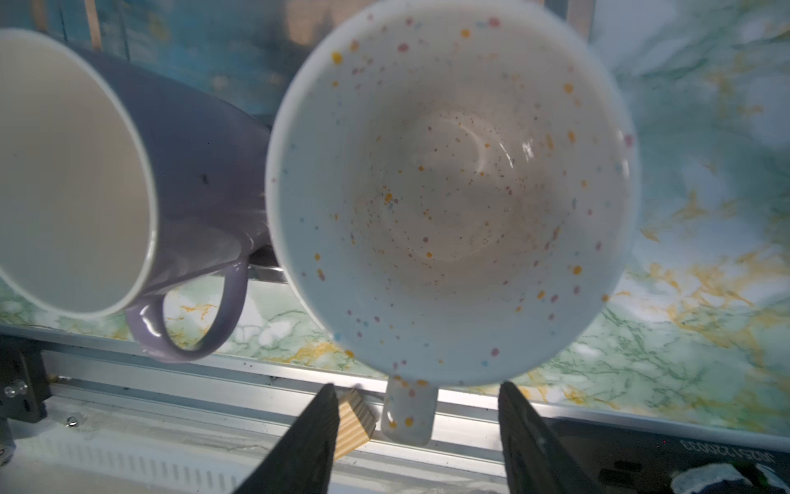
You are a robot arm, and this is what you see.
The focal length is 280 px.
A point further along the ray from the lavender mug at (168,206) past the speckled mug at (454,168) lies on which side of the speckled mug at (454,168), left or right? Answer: right
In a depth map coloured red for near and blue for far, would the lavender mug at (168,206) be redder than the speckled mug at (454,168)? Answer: yes
